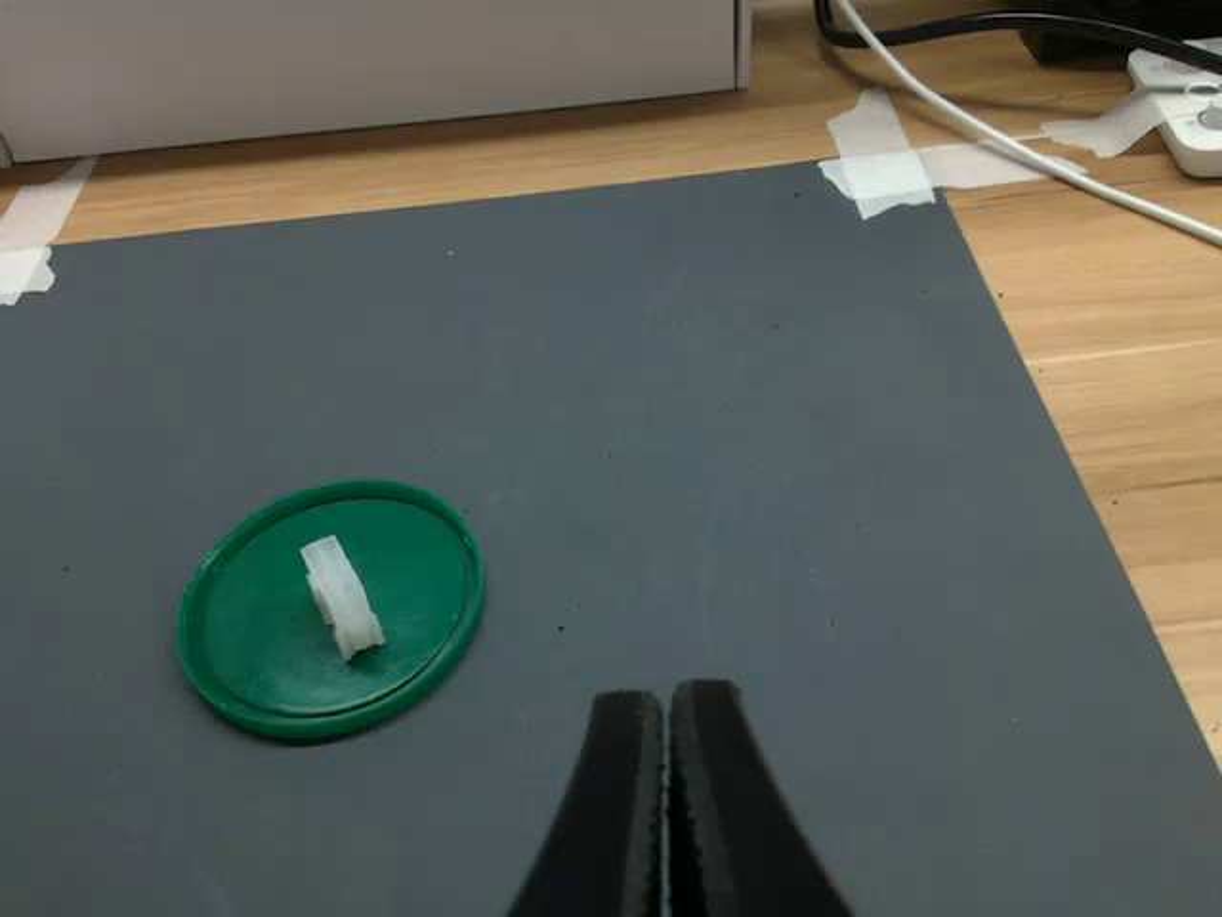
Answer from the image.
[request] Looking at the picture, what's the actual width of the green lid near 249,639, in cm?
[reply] 8.6
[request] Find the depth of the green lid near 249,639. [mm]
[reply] 327
